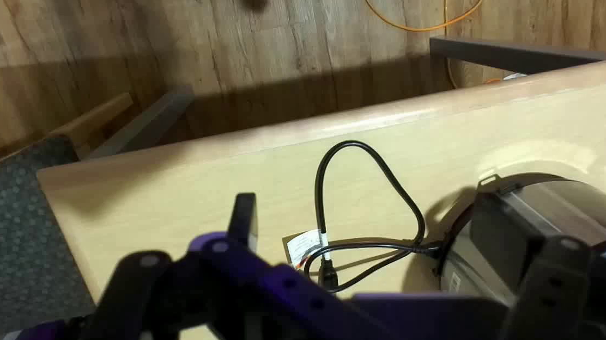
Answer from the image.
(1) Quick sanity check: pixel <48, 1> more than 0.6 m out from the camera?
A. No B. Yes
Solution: B
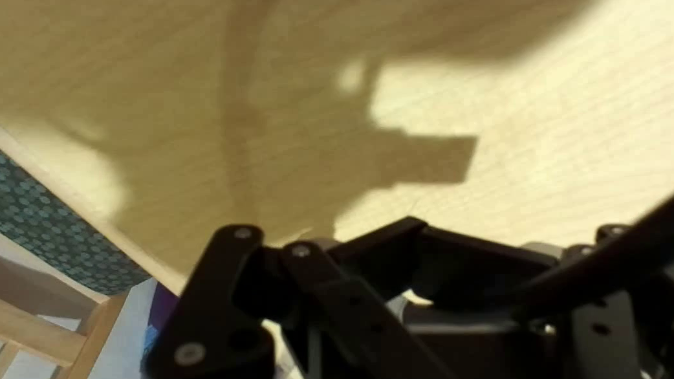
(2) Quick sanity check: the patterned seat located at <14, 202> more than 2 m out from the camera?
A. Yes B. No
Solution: B
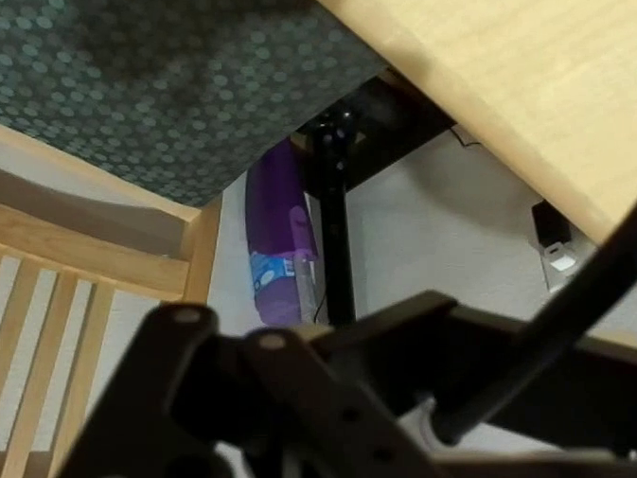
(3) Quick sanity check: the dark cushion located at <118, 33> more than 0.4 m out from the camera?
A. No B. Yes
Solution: B
